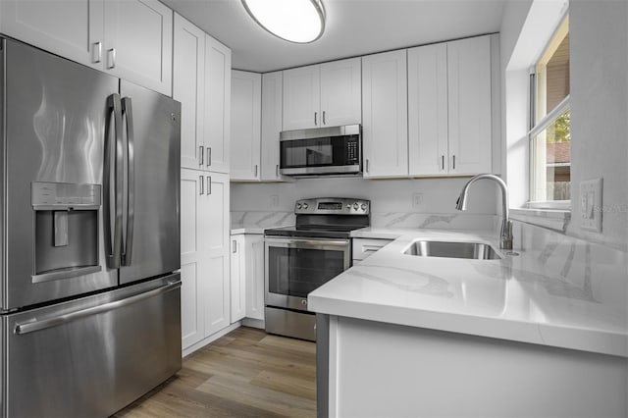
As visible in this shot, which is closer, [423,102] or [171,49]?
[171,49]

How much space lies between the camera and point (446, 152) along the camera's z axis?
2.68 meters

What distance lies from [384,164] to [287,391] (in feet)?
6.17

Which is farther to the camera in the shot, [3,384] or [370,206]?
[370,206]

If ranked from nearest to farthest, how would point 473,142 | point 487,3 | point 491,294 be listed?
point 491,294
point 487,3
point 473,142

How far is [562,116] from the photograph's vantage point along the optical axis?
145cm

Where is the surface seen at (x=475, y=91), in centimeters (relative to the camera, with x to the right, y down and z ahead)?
(126, -92, 260)

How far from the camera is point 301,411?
1.80 m

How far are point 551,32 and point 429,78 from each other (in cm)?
116

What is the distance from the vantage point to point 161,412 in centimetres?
178

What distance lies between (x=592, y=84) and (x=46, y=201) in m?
1.89

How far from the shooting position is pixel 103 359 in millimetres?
1620

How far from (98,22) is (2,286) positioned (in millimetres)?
1351

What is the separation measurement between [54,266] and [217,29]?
1.98 metres

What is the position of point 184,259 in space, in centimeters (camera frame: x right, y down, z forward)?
(-89, 35, 230)

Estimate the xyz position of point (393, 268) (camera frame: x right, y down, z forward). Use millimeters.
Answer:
(264, 196, 1096)

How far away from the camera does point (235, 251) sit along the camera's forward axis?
289 centimetres

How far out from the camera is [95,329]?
1.60 metres

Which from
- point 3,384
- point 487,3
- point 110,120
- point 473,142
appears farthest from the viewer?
point 473,142

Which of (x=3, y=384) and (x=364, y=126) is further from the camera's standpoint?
(x=364, y=126)

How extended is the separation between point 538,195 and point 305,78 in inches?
85.4

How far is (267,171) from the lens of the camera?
10.8 feet

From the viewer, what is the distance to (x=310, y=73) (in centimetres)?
312
